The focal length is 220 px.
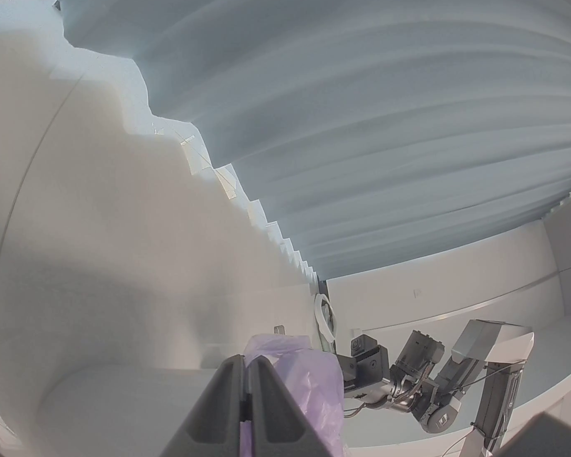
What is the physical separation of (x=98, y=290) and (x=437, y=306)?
2.447 m

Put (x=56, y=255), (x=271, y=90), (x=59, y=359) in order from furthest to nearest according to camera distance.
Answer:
(x=271, y=90)
(x=56, y=255)
(x=59, y=359)

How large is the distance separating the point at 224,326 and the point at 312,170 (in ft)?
1.680

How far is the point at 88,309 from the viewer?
176 mm

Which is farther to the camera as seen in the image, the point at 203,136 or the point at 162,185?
the point at 203,136

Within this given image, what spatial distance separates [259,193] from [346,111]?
37.6cm

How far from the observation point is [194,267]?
0.410 m

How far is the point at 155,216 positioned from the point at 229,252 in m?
0.262

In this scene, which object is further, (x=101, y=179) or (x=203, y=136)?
(x=203, y=136)

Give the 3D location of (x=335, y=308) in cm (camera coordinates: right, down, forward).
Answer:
(52.2, 79.5, 211.5)

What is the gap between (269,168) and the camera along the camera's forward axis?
0.673m

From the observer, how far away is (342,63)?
0.420 m

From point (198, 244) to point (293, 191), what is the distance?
17.77 inches

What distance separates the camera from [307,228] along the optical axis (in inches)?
42.62

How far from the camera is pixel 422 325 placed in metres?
1.804

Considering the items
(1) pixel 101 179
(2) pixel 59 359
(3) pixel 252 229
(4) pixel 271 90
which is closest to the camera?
(2) pixel 59 359

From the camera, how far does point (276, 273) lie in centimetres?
94.7

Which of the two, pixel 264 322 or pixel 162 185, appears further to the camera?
pixel 264 322

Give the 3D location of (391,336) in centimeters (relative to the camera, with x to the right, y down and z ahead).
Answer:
(104.6, 98.9, 186.0)

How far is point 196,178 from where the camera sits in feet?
1.681

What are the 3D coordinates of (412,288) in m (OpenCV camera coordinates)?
(1.255, 0.552, 1.948)

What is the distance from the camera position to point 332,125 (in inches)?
18.96

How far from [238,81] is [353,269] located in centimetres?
189.2
